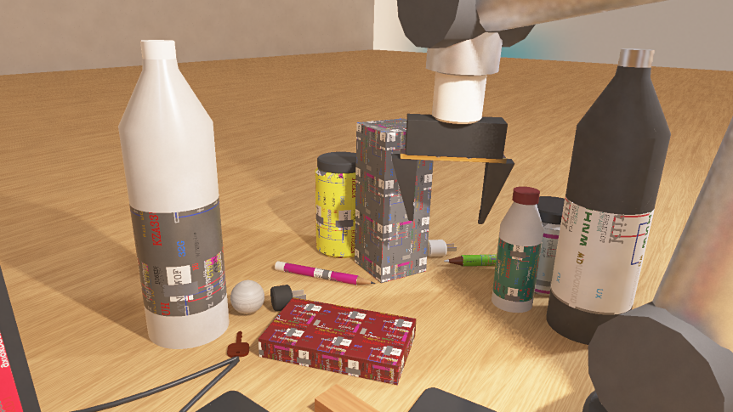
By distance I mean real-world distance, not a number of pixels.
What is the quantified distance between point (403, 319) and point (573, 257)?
19.5 cm

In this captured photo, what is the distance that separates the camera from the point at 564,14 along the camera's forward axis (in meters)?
0.417

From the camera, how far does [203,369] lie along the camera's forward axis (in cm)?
51.6

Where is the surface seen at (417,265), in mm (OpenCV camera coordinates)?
(70, 82, 724)

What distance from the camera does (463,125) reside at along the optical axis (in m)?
0.552

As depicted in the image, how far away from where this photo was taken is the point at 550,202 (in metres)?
0.677

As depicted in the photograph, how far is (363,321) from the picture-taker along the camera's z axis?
0.570m

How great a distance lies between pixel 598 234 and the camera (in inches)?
21.16

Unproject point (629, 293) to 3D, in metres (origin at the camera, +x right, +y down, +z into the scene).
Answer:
(0.282, 0.094, 0.561)

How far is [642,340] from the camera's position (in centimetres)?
36.1

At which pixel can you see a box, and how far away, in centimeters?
(383, 206), 66.4 centimeters

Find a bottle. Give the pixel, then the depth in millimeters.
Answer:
[518, 252], 612 millimeters

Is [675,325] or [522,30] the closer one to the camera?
[675,325]

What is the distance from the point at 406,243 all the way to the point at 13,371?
47.2cm

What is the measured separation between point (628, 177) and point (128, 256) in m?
0.660

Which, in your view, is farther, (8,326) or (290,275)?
(290,275)

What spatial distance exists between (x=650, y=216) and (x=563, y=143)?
1.036 meters

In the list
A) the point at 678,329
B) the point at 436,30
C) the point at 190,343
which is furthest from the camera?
the point at 190,343

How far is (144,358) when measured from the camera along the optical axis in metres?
0.538
